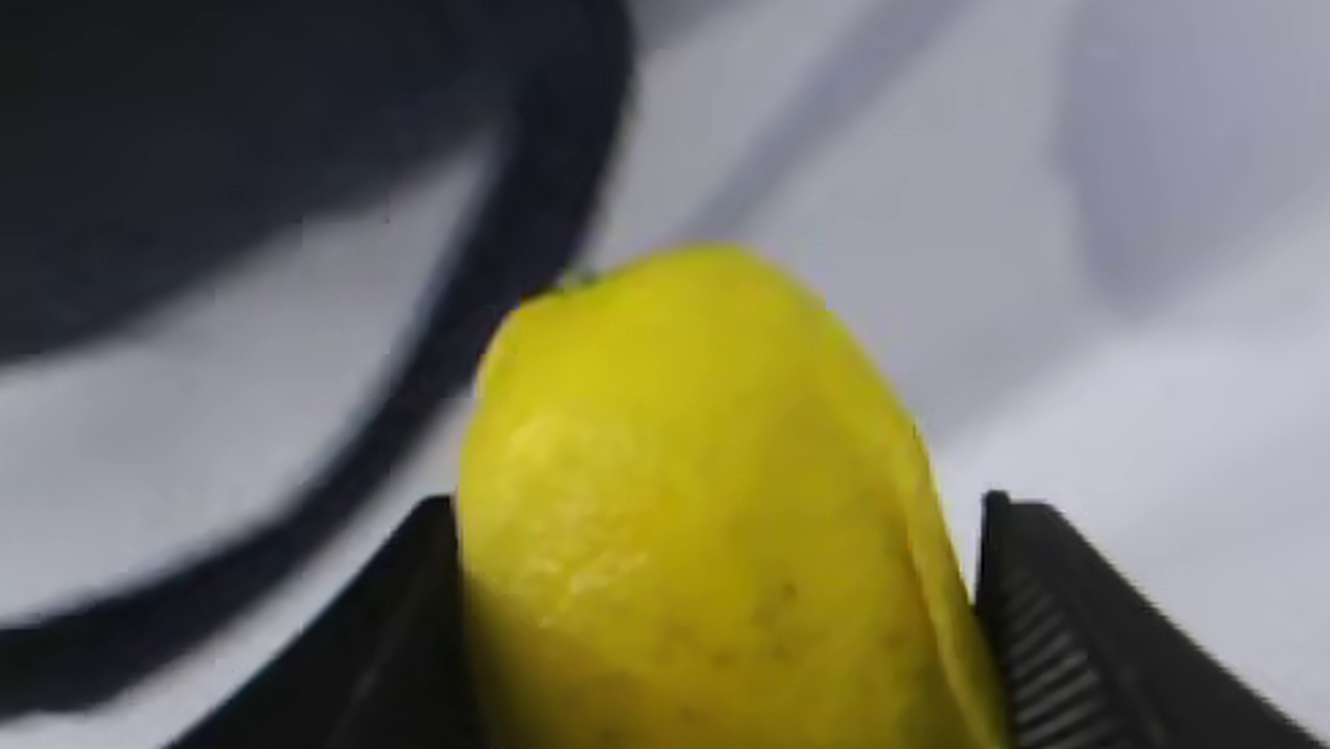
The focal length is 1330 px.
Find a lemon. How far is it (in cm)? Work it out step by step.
Location: (742, 701)
Opposite edges: (486, 721), (958, 577)
Size in pixels = √((958 - 486)² + (721 - 577)²) = 493 px
True size ≈ 3.9 cm
Distance = focal length · true size / size in pixels = 1330 · 3.9 / 493 = 10.5 cm
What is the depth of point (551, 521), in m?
0.101
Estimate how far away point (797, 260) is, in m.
0.254
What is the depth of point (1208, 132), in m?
0.250
